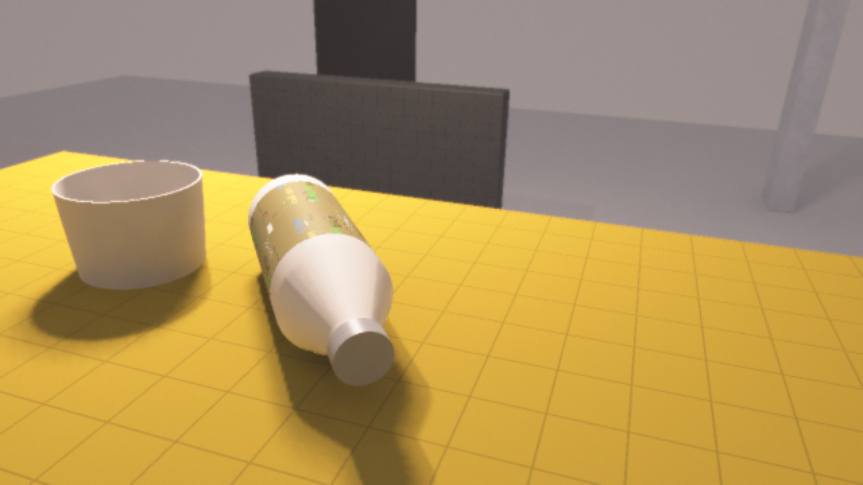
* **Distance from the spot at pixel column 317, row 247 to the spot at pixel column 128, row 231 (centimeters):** 15.4cm
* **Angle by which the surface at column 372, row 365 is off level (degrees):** 90 deg
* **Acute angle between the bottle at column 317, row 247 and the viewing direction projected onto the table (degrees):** 21 deg
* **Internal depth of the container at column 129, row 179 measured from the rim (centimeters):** 6.1cm
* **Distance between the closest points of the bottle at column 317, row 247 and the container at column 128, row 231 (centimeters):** 3.4cm
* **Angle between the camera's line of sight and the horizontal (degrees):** 23 deg
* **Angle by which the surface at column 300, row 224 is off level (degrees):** 18 deg
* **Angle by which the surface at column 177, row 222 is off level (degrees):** 86 deg
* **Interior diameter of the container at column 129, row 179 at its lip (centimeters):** 9.3cm
